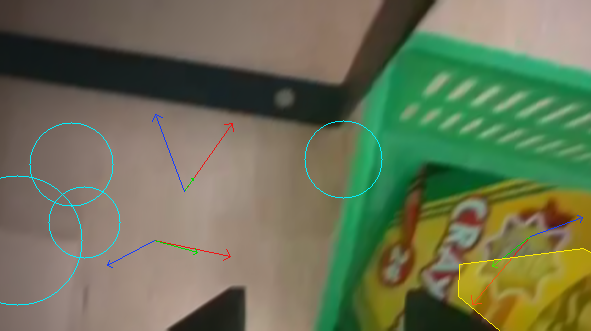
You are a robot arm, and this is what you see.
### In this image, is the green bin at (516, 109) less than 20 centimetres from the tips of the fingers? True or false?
True

